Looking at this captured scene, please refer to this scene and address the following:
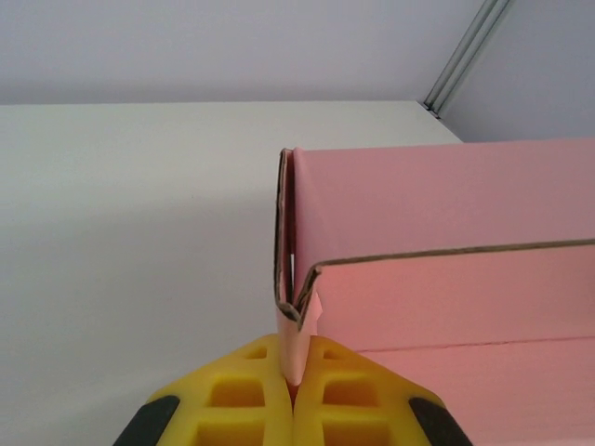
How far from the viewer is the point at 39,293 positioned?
0.26 metres

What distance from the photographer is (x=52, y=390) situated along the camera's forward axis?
0.23 metres

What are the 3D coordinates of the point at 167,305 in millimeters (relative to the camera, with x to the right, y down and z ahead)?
(-99, 65, 286)

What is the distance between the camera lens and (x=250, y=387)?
0.07 metres

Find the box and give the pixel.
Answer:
[446,205]

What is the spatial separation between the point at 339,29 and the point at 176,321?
494 millimetres

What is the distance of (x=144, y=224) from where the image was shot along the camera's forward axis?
331mm

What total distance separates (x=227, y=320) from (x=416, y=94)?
66.8 centimetres

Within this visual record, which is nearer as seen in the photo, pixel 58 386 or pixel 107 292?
pixel 58 386

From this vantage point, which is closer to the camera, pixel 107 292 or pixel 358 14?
pixel 107 292

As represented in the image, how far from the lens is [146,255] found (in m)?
0.31

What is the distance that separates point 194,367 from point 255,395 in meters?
0.21

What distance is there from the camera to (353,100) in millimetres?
688

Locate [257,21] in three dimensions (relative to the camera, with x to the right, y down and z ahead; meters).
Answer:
(-0.049, -0.271, 0.487)

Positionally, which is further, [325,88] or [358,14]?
[325,88]

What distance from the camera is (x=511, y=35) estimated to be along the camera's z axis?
63.5 centimetres

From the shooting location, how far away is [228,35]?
48.2cm

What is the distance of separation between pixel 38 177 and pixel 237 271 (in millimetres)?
203
